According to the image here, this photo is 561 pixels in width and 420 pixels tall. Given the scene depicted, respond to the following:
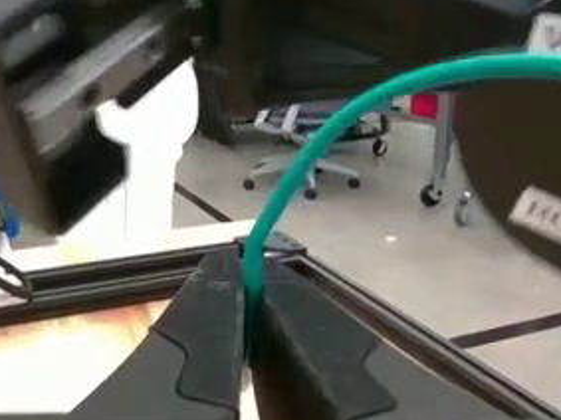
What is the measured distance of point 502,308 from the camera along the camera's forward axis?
2.435 meters

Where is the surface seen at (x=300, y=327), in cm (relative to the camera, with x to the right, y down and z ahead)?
(0.2, 1.4, 7.9)

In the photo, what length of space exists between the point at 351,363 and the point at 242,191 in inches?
140.62

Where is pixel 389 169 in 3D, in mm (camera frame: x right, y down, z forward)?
(670, -265, 4202)

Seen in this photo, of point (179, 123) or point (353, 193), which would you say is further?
point (353, 193)

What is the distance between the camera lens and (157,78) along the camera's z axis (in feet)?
0.484

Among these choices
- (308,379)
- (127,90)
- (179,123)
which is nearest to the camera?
(308,379)

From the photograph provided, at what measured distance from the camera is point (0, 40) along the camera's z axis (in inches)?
3.83

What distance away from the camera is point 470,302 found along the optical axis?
2455 millimetres

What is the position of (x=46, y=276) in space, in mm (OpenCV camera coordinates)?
(-230, 65, 607)

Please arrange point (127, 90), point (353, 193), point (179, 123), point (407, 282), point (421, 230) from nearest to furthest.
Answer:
point (127, 90), point (179, 123), point (407, 282), point (421, 230), point (353, 193)

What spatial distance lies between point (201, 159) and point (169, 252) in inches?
142.66

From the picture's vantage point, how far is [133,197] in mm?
1967

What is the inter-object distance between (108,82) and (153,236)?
0.658m

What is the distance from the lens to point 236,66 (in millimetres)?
150

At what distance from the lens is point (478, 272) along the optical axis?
2.719 m

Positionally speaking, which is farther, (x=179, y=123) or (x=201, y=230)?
(x=179, y=123)

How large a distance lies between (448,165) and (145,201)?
207.5 centimetres

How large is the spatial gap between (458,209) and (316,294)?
11.299 ft

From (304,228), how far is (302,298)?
3070mm

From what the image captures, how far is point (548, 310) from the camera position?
2.438 meters

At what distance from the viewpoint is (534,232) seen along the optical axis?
0.140 m

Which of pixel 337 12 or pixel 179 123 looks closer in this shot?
pixel 337 12
